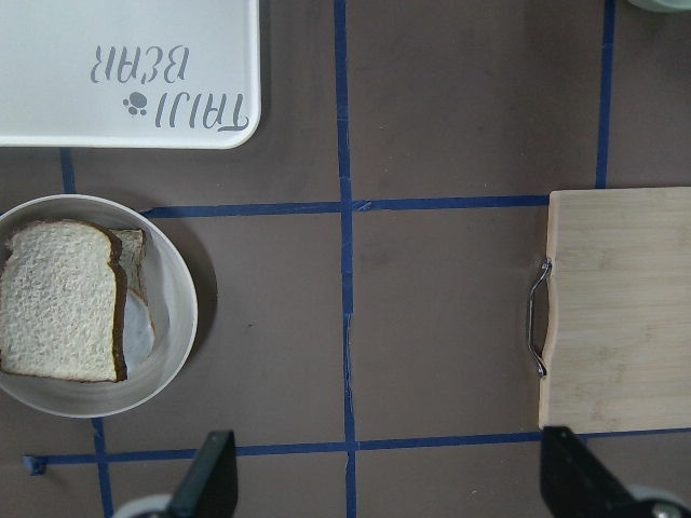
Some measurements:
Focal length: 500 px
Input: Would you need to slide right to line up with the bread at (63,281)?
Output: No
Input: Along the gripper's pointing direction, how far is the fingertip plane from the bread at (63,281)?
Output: 276mm
